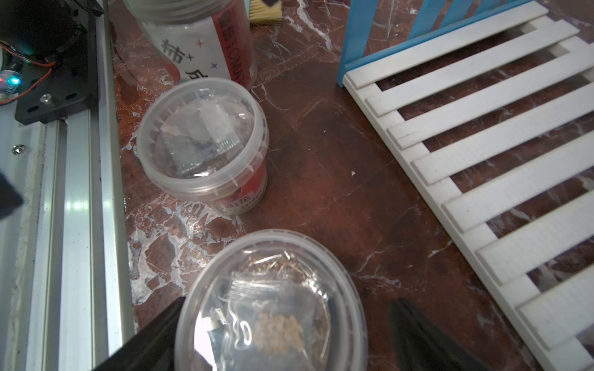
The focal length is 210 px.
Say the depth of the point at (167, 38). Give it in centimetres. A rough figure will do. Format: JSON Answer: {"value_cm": 15}
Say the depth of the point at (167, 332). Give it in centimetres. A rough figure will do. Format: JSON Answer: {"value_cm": 7}
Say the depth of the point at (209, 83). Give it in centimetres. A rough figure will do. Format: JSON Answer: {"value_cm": 12}
